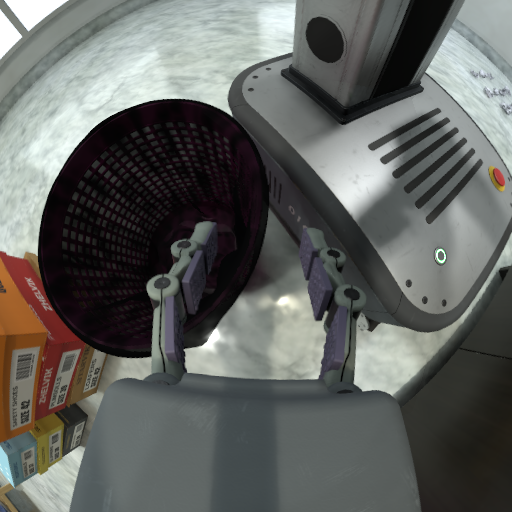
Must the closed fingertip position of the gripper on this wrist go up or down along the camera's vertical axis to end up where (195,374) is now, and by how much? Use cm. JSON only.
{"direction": "down", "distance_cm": 3.3}

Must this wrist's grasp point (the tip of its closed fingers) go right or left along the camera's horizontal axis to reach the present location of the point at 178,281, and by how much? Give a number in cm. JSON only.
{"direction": "left", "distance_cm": 3.5}

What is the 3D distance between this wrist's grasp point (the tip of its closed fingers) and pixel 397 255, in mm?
162

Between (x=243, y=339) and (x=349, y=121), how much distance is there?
417 mm

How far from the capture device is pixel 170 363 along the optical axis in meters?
0.070

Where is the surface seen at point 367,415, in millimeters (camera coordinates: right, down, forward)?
(25, 36, 39)

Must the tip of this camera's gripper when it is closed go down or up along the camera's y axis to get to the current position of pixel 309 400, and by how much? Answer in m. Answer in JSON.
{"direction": "down", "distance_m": 0.035}

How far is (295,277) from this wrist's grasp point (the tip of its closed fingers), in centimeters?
33.1

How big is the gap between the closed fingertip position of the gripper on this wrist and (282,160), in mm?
147

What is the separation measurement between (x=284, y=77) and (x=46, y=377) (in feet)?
2.026

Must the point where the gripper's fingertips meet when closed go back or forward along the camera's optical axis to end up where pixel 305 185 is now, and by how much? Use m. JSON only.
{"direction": "forward", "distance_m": 0.093}

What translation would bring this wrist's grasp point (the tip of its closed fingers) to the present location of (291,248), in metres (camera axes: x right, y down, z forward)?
(0.071, -0.013, 0.330)

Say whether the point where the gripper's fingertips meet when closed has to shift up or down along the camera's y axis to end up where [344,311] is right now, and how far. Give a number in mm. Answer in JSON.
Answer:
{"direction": "down", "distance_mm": 24}

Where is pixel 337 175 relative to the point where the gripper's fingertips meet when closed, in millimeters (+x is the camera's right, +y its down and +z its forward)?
(86, -85, 89)

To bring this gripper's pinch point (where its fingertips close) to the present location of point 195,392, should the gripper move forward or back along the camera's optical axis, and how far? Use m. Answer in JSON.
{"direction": "back", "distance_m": 0.094}

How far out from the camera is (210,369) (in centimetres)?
43.5

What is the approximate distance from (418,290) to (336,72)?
0.845ft

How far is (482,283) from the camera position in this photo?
7.82 inches

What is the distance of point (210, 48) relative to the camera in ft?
2.029

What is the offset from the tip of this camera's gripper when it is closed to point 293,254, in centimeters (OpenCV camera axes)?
(7.5, -0.1, 32.7)
